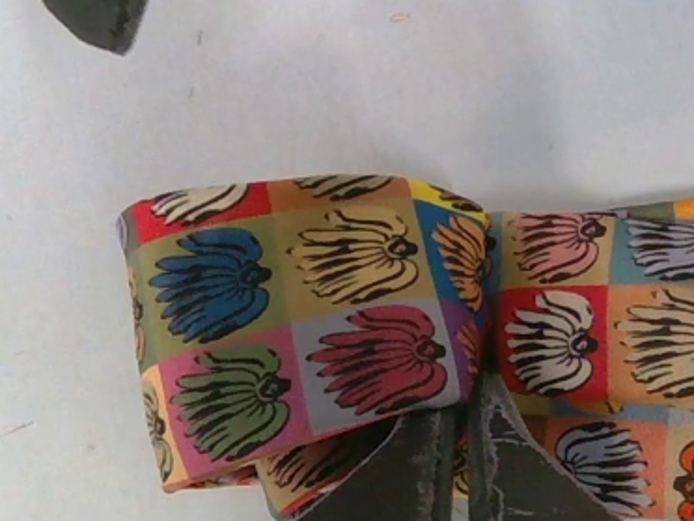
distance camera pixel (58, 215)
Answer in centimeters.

about 22.7 centimeters

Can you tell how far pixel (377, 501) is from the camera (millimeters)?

about 87 millimeters

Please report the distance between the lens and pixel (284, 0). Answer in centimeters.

about 20.1 centimeters

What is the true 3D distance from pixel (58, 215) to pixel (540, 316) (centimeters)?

about 14.2 centimeters

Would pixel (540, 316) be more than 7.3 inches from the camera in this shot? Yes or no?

no

